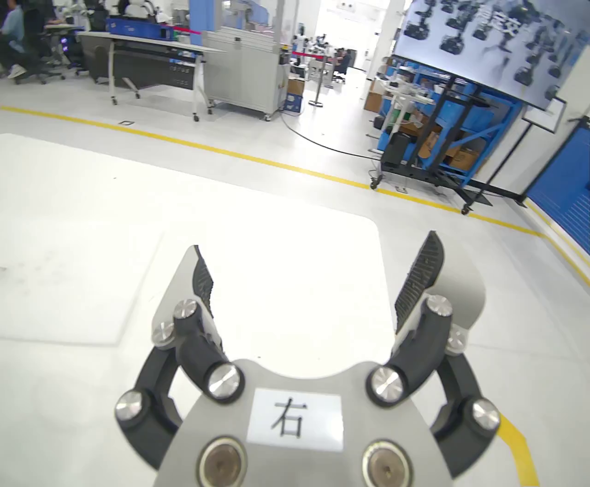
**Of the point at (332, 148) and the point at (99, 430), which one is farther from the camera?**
The point at (332, 148).

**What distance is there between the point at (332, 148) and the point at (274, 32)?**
~157 centimetres.

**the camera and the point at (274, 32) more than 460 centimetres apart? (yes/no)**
No.

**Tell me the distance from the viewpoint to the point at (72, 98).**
~241 centimetres.

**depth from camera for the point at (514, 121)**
~206 centimetres.

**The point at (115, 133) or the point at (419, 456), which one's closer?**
The point at (419, 456).

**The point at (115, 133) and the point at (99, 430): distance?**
~260 centimetres.

